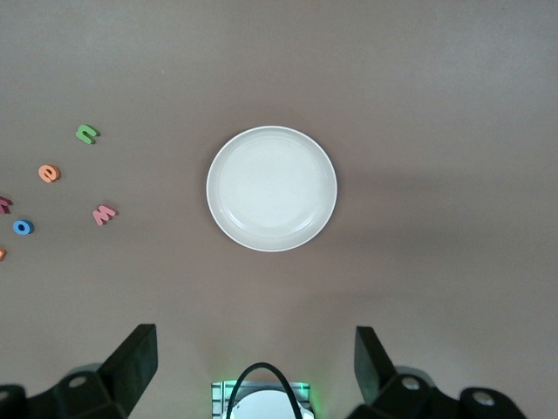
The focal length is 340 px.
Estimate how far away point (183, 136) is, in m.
0.506
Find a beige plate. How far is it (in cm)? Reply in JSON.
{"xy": [271, 188], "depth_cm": 53.2}
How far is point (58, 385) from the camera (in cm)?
10.3
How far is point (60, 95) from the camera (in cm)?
48.1
